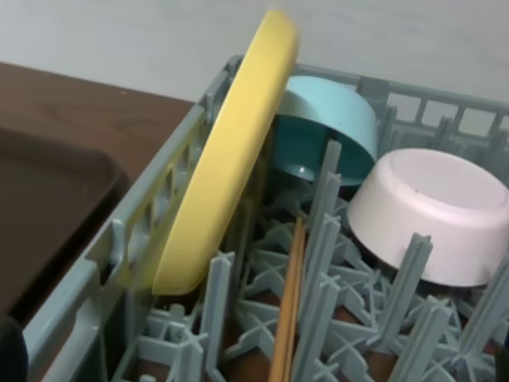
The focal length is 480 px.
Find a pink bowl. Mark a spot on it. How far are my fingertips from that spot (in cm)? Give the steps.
Where the fingertips would meet: at (253, 357), depth ≈ 9.5 cm
Pink bowl: at (436, 219), depth ≈ 30.2 cm
Ahead = object depth - fingertip depth = 30.2 - 9.5 = 20.7 cm
Right of the fingertips ≈ 11.4 cm
Down from the fingertips ≈ -1.1 cm
Straight-line distance = sqrt(ahead^2 + right^2 + down^2) = sqrt(20.7^2 + 11.4^2 + (-1.1)^2) = 23.7 cm
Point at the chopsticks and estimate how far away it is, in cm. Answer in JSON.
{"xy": [282, 332], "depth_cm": 27.9}
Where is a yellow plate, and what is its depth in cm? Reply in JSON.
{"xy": [228, 152], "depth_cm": 22.7}
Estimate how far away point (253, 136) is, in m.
0.230
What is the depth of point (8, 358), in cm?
8.7
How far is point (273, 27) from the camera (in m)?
0.256
